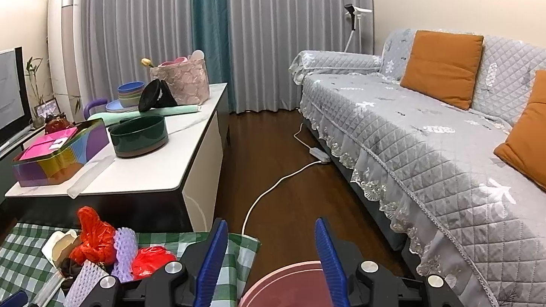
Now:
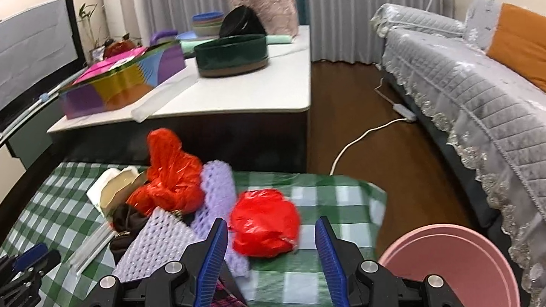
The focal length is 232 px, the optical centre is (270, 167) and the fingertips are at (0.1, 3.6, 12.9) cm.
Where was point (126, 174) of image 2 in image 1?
[67, 237]
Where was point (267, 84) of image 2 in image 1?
[164, 163]
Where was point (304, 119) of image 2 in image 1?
[179, 194]
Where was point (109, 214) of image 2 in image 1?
[59, 266]
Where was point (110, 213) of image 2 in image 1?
[59, 265]
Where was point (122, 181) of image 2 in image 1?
[65, 242]
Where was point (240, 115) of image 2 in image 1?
[139, 194]
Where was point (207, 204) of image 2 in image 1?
[117, 258]
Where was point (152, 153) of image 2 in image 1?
[81, 223]
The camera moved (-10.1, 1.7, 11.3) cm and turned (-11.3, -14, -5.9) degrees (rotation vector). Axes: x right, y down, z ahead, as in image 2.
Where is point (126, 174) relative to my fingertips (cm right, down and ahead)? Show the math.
In image 1: (67, 237)
Lens distortion: too large to triangulate
Estimated depth ~ 26.1 cm
Right of the camera ~ -18.9 cm
Down from the camera ~ 0.9 cm
Offset = (right, down, depth) - fingertips = (-18.9, 0.9, 26.1) - (0.1, 3.6, 12.9) = (-19.0, -2.7, 13.2) cm
Between the fingers? no
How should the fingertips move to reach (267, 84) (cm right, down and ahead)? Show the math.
In image 1: (164, 163)
Lens distortion: too large to triangulate
Estimated depth ~ 33.0 cm
Right of the camera ~ -0.5 cm
Down from the camera ~ -12.4 cm
Offset = (right, down, depth) - fingertips = (-0.5, -12.4, 33.0) - (0.1, 3.6, 12.9) = (-0.6, -16.0, 20.1) cm
Between the fingers? no
